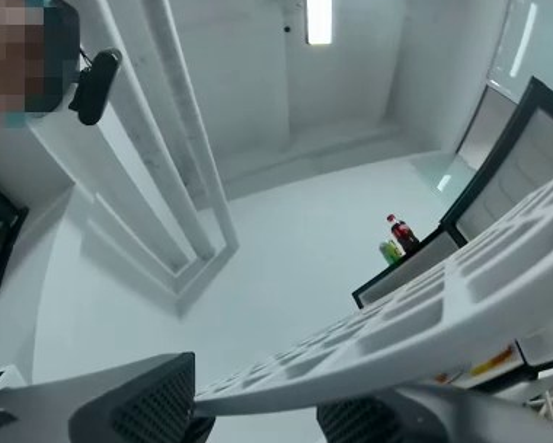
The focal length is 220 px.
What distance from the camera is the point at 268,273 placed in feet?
4.882

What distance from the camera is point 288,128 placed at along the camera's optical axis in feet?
8.136

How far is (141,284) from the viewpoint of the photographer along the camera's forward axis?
1147 mm

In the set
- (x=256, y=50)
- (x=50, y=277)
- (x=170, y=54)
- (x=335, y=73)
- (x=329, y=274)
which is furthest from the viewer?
(x=335, y=73)

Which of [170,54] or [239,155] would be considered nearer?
[170,54]

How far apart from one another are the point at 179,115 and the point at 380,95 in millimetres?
2737

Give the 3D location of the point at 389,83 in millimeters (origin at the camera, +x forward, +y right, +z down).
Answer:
(2470, 1426, -1747)

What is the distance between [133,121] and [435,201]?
86.31 inches

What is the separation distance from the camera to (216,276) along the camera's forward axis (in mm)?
1521

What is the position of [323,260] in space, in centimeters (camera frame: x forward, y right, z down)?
(150.5, 33.1, 26.3)

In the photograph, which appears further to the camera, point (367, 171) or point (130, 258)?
point (367, 171)

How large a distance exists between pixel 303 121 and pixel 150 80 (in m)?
1.699

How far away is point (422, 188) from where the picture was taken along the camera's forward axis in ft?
6.083

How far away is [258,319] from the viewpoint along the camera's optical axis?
128.1cm

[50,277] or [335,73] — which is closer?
[50,277]

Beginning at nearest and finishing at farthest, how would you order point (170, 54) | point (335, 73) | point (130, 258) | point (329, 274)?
point (170, 54) → point (130, 258) → point (329, 274) → point (335, 73)

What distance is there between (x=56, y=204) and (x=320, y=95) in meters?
2.607

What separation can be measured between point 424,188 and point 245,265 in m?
1.725

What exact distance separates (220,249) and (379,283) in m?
1.243

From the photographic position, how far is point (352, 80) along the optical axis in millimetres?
2353

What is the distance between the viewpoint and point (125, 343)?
32.26 inches

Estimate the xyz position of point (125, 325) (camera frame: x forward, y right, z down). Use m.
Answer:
(0.876, -0.750, 0.507)

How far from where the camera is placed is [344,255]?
150.9 centimetres
